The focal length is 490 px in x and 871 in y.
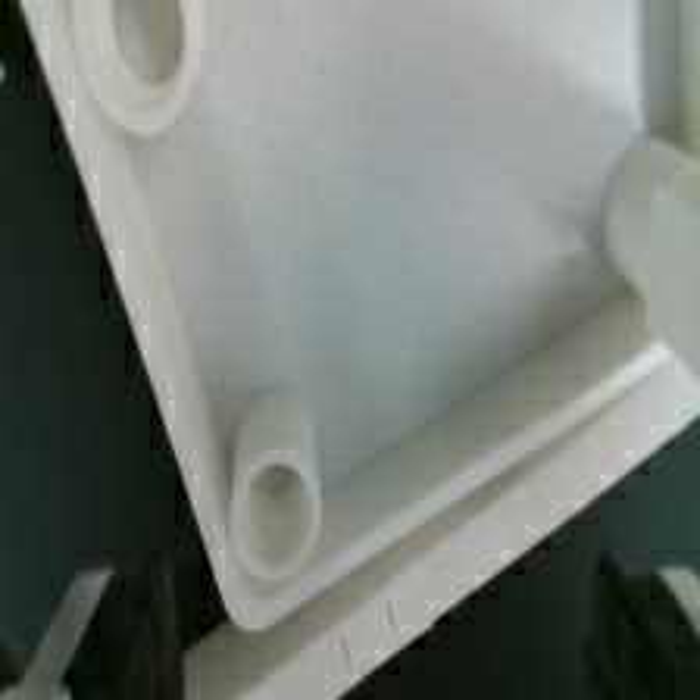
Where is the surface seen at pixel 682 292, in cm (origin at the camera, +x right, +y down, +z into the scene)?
(11.4, -1.0, 17.2)

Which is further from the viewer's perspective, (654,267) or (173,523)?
(173,523)

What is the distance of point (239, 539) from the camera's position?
183 millimetres

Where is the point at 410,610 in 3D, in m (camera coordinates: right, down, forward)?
(0.023, 0.062, 0.205)

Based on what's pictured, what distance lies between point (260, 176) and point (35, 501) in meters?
0.116

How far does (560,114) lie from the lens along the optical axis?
19.4 centimetres

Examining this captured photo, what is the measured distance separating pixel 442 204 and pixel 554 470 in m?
0.076

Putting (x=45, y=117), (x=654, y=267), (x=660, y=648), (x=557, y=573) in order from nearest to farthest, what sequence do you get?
1. (x=660, y=648)
2. (x=45, y=117)
3. (x=654, y=267)
4. (x=557, y=573)

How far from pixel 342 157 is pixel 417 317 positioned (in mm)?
49

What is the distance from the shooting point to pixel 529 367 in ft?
0.706

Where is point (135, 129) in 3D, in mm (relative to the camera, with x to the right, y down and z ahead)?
(-66, -36, 149)

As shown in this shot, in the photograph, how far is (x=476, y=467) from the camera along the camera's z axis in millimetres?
196

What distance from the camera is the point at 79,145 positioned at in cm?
14.3

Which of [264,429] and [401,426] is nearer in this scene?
[264,429]

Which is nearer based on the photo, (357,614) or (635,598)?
(635,598)

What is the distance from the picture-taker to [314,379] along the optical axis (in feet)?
0.659

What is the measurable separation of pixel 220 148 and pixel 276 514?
0.083m

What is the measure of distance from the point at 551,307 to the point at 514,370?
0.071ft

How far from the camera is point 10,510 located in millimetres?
194

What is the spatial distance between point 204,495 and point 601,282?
0.561 feet

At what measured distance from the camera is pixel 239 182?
178 mm

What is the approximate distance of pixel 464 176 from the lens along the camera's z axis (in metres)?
0.193

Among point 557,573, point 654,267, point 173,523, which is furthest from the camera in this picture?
point 557,573
